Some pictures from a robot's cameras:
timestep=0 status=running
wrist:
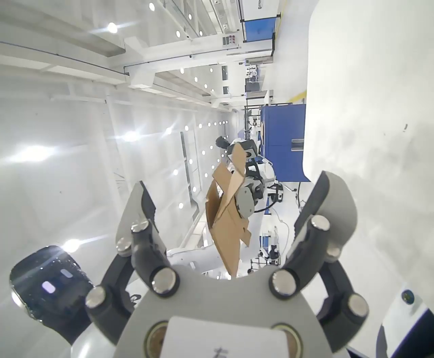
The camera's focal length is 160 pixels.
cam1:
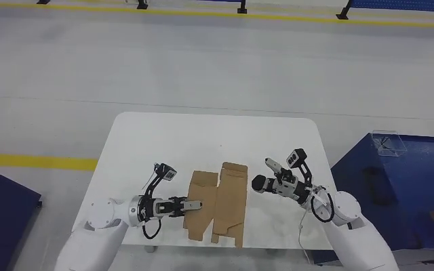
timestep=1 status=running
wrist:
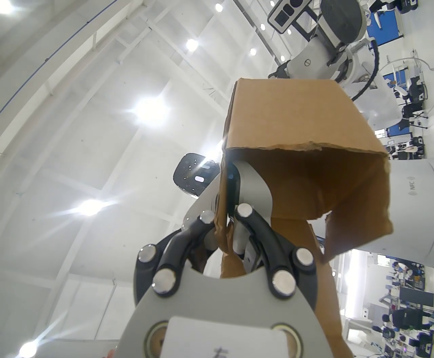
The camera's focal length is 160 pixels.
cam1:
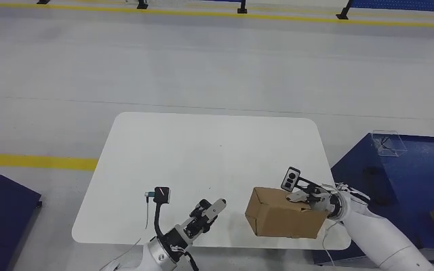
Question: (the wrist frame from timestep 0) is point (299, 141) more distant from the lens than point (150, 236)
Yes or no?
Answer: yes

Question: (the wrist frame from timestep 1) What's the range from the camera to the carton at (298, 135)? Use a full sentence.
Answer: The z-distance from the camera to the carton at (298, 135) is 0.09 m.

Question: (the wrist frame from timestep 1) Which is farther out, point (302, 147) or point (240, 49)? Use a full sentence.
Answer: Between point (302, 147) and point (240, 49), the one lying at greater depth is point (240, 49).

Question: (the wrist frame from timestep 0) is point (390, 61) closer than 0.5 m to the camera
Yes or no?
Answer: yes

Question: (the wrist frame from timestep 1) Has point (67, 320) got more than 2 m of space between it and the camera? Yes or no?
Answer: yes

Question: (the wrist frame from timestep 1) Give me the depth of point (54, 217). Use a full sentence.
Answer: The image puts point (54, 217) at a depth of 3.14 m.

